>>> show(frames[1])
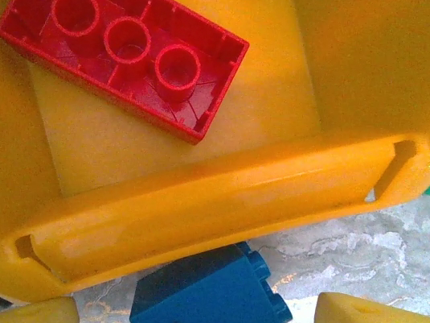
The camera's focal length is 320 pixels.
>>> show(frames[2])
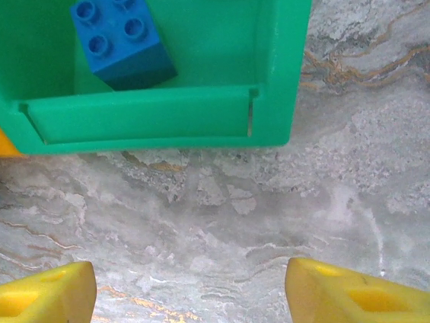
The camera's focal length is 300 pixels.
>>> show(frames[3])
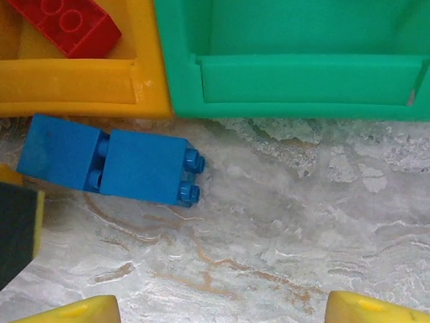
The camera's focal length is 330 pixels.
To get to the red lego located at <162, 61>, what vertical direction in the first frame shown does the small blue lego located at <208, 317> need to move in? Up.
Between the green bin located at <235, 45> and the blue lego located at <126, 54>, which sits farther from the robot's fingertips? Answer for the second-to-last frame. The green bin.
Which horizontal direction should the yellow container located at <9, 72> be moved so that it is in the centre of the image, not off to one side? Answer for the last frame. Right.
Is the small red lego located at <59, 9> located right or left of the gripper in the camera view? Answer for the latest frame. Left.
